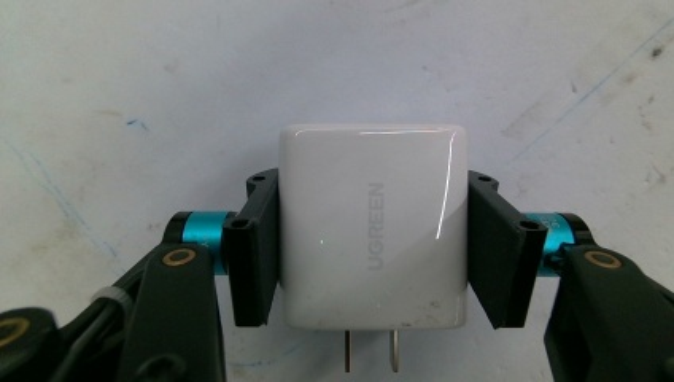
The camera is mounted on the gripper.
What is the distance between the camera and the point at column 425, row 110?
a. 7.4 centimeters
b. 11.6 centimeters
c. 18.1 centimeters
b
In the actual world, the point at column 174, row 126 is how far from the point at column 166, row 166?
1.4 centimeters
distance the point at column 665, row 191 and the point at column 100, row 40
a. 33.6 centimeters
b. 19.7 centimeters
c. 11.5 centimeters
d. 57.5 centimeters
b
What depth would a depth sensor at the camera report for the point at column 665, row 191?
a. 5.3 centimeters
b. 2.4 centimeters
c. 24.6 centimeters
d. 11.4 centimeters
d
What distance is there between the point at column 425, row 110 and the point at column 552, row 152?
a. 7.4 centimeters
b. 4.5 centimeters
b
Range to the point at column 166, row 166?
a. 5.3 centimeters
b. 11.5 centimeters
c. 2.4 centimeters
b
